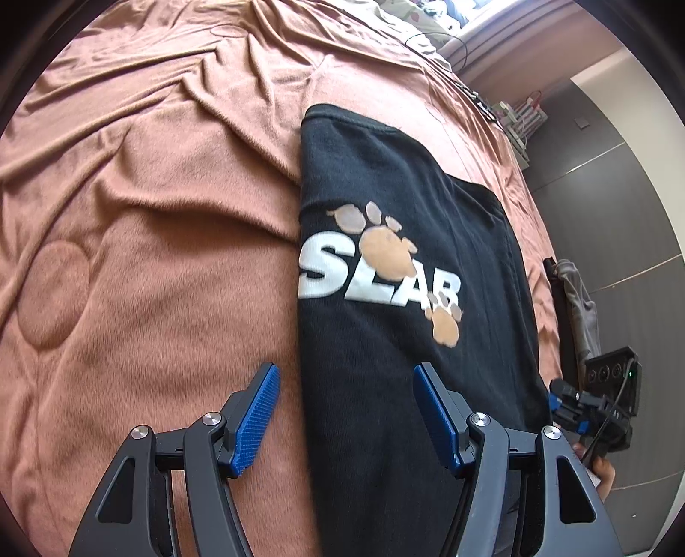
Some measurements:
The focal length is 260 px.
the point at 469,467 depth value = 62mm
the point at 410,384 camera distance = 134mm
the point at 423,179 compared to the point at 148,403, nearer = the point at 148,403
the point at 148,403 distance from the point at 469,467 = 119mm
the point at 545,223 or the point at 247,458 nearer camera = the point at 247,458
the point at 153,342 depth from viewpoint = 87mm
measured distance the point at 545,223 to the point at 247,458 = 1718mm
